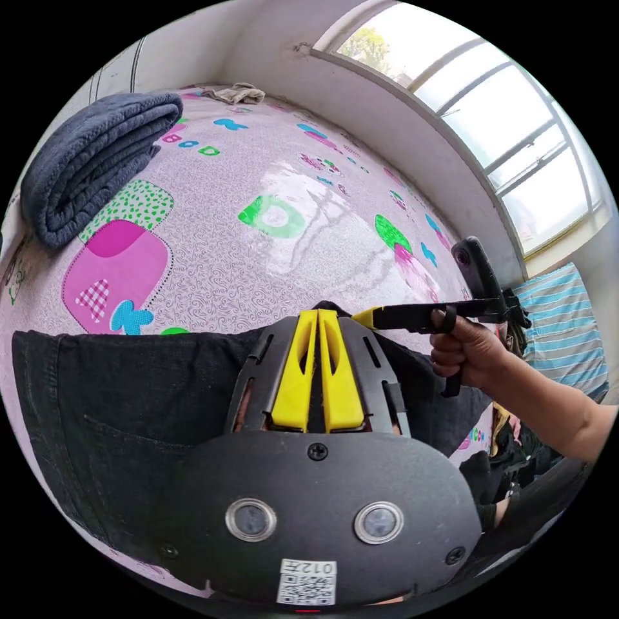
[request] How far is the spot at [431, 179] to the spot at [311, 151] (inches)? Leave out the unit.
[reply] 38.0
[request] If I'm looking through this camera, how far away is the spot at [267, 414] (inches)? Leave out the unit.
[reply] 2.5
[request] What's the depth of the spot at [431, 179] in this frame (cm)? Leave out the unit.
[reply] 81.0
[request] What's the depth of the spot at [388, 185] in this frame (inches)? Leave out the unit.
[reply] 22.6
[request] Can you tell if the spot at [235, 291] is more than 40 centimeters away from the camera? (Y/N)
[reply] N.
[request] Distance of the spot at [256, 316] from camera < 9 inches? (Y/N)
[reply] Y.
